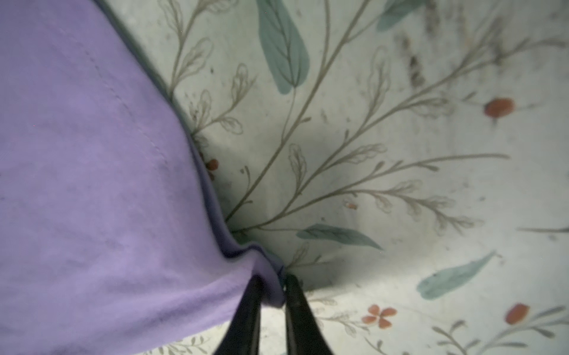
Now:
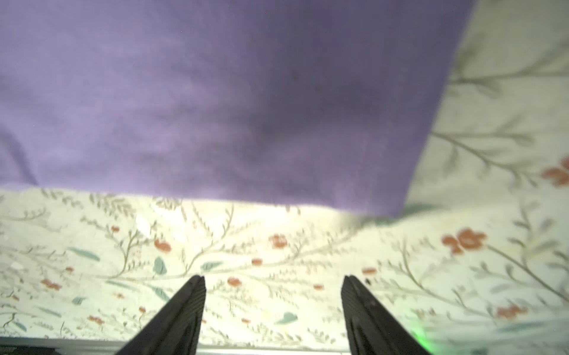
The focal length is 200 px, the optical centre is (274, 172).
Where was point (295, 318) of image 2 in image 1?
out of view
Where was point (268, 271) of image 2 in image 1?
out of view
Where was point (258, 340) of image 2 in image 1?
out of view
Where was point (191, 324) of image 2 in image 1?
on the gripper
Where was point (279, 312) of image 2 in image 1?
out of view
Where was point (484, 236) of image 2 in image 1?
out of view
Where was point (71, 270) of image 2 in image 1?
out of view
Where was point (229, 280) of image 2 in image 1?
out of view
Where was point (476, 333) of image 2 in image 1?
out of view
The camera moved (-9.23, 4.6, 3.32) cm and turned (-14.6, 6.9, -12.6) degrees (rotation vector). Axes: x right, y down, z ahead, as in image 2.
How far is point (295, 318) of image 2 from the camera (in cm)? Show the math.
Match in image 1: out of view, so can't triangulate
Depth by eye ≈ 16.7 cm
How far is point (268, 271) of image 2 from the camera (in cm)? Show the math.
Match in image 1: out of view, so can't triangulate
Depth by eye ≈ 13.8 cm
